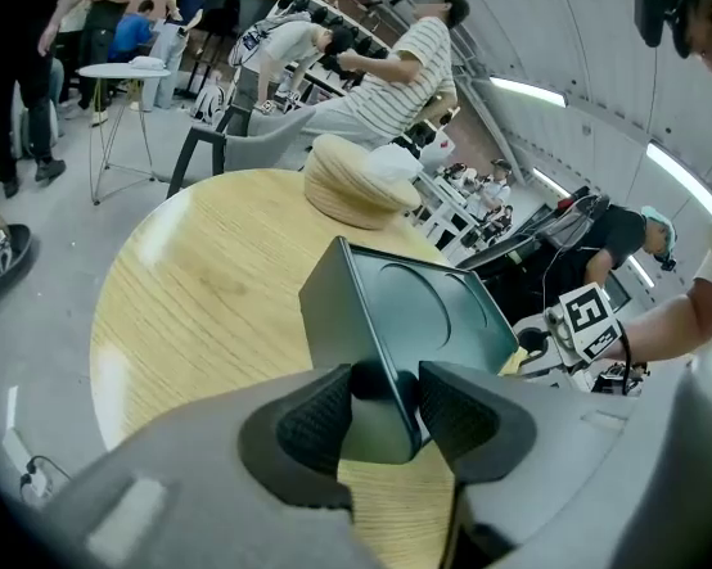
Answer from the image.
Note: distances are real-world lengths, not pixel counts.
the point at 545,176–the point at 258,278 distance: 558.7 cm
the point at 337,185 depth value: 25.6 cm
distance between the point at 231,356 and the point at 544,202: 694.4 cm
the point at 258,278 depth (from camera): 17.1 cm
